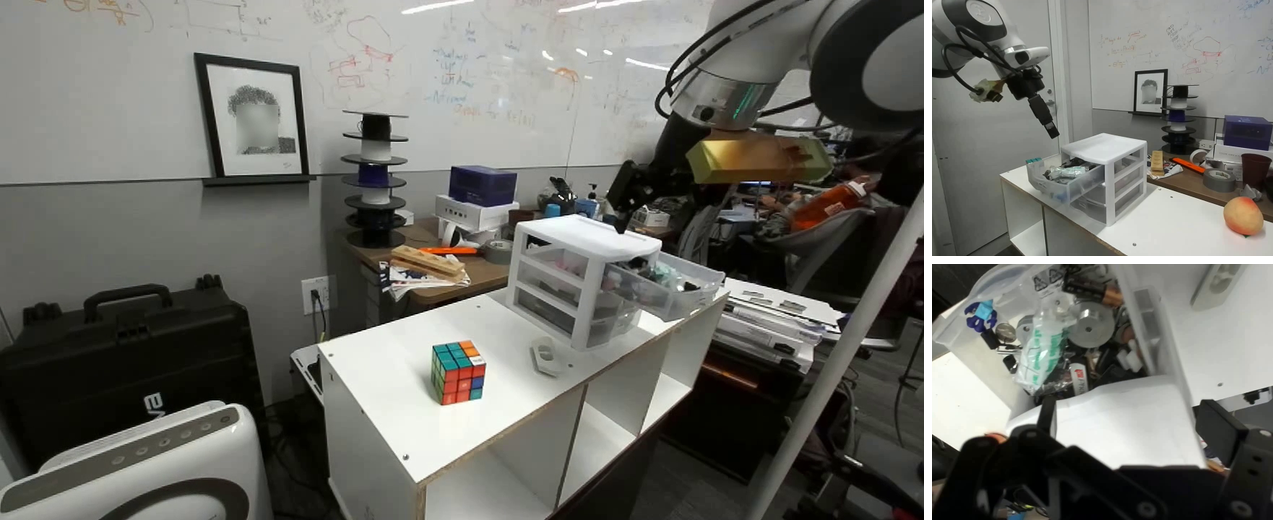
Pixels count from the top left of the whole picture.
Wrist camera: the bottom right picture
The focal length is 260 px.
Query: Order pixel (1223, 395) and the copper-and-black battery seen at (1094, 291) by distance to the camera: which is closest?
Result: copper-and-black battery seen at (1094, 291)
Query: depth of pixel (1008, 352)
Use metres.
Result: 0.26
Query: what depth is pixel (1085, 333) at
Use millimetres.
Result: 229
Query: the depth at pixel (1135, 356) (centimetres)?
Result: 24
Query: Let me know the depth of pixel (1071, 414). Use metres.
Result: 0.24
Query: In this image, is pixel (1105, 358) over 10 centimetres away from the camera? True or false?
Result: true
